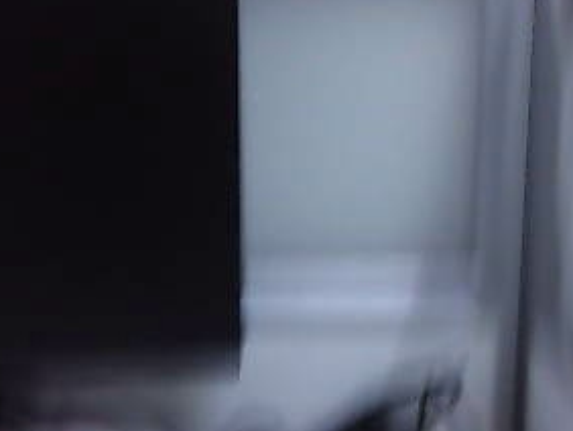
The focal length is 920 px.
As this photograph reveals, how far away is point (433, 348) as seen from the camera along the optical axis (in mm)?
729

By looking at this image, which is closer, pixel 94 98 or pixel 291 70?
pixel 94 98

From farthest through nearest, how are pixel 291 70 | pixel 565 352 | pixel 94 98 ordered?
pixel 291 70 > pixel 565 352 > pixel 94 98

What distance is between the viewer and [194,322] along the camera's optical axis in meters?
0.59

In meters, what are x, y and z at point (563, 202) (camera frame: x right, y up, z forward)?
(0.190, 0.009, 0.630)

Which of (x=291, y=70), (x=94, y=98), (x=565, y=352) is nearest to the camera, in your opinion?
(x=94, y=98)

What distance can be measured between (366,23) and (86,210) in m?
0.26

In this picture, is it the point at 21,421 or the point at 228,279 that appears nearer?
the point at 228,279

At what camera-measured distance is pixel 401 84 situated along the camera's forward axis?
2.319 feet

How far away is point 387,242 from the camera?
73.5 cm

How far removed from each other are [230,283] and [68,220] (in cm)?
10.9

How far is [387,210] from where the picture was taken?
28.72 inches

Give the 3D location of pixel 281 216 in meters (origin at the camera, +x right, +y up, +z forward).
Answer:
(-0.004, -0.001, 0.729)

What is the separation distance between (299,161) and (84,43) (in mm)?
220

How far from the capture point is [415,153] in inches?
28.32

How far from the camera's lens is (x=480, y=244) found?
71.5cm

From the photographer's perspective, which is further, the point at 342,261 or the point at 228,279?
the point at 342,261

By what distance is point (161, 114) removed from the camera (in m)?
0.56

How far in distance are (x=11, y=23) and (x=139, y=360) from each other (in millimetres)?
225

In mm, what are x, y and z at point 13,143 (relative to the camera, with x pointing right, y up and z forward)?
(-168, 45, 569)

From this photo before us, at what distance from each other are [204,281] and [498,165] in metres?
0.25

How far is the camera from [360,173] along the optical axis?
72.3cm

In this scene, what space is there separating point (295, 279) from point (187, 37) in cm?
25.3
